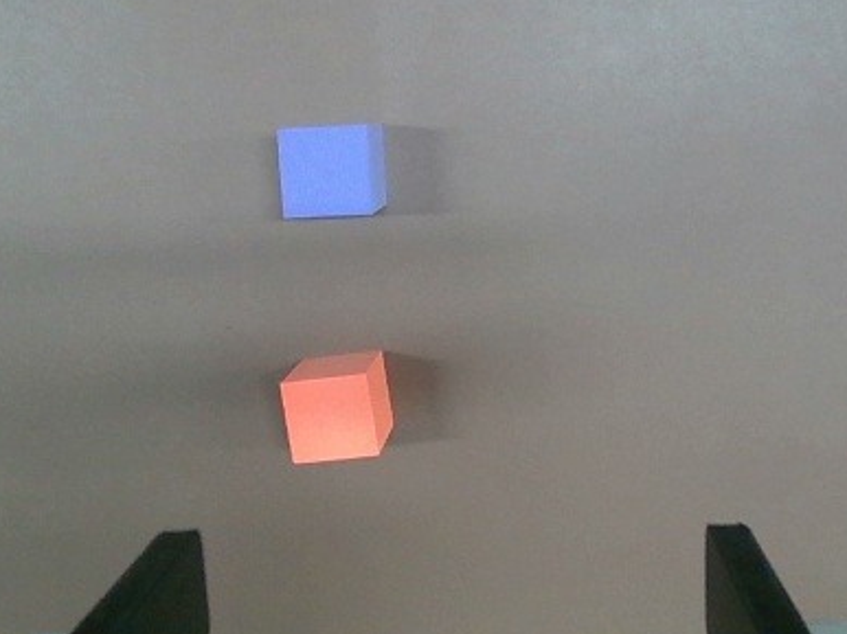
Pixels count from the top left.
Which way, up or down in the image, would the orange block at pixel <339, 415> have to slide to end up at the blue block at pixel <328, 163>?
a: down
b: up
b

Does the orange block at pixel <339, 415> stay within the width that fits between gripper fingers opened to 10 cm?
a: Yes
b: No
a

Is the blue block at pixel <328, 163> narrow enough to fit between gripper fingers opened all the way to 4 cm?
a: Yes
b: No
b

